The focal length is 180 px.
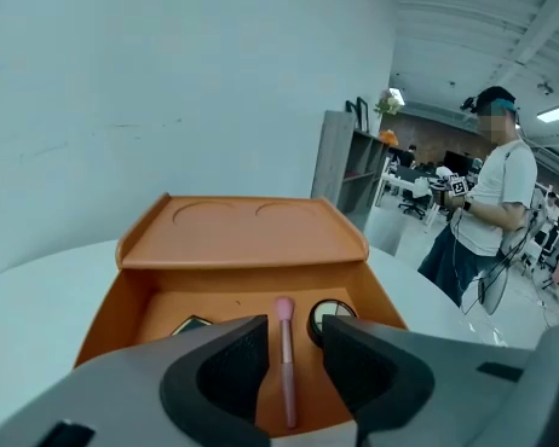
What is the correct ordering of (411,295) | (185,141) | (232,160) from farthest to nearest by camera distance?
(232,160) → (185,141) → (411,295)

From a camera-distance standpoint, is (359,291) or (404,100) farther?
(404,100)

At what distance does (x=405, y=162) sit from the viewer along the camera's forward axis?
353.6 cm

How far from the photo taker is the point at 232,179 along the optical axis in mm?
477

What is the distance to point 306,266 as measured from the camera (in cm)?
17.2

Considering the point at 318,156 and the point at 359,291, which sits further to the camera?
the point at 318,156

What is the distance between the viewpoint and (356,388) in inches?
2.68

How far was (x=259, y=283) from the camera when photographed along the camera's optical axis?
0.598ft

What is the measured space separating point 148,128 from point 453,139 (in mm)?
5932

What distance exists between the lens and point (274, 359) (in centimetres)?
13.5

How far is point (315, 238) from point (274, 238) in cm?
4.4

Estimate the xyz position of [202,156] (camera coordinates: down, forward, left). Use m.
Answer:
(-0.150, 0.388, 0.174)

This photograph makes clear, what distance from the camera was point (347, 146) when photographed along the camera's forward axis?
649mm

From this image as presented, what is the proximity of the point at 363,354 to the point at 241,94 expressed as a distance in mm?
507

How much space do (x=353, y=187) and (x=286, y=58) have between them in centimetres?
98.2

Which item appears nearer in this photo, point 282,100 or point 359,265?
point 359,265

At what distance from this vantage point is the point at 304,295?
19.3 centimetres

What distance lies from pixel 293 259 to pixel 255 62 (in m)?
0.485

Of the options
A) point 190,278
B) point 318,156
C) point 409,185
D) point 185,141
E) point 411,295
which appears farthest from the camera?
point 409,185

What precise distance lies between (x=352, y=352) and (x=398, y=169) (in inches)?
141.26

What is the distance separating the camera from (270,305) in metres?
0.181

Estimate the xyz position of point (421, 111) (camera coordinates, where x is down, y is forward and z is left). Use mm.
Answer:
(-3043, 3577, -3698)

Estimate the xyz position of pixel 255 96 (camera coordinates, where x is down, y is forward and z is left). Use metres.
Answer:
(-0.327, 0.417, 0.066)
